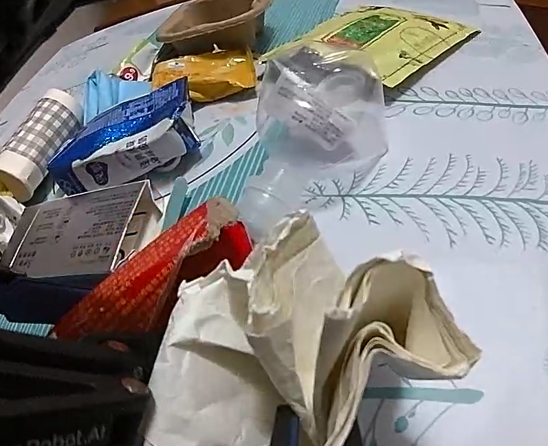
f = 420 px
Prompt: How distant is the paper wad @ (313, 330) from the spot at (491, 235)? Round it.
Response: Around 11 cm, point to point.

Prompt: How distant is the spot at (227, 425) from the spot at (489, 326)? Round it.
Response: Around 11 cm, point to point.

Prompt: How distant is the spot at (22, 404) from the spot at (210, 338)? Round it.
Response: Around 5 cm, point to point.

